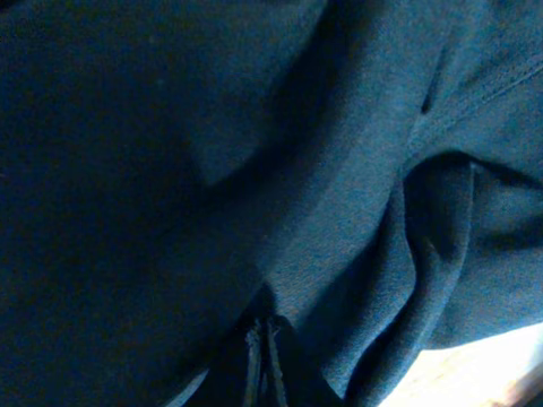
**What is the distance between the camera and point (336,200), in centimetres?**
11.2 centimetres

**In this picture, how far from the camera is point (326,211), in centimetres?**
11.1 centimetres

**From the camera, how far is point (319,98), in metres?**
0.104 metres

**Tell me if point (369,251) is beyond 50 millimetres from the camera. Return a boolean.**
True

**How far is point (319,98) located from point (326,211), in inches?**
1.3 inches

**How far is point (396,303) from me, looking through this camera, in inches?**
4.8 inches

